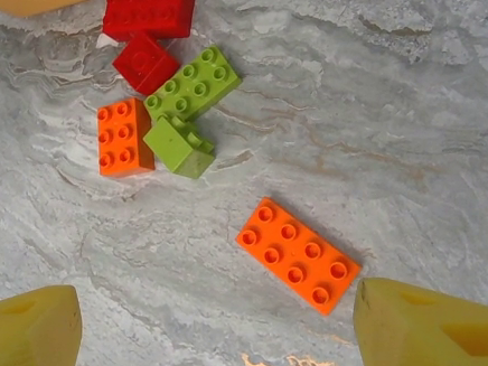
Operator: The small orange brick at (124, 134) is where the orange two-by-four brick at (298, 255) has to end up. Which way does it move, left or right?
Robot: Left
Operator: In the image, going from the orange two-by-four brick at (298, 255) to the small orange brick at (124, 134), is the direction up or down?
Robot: Up
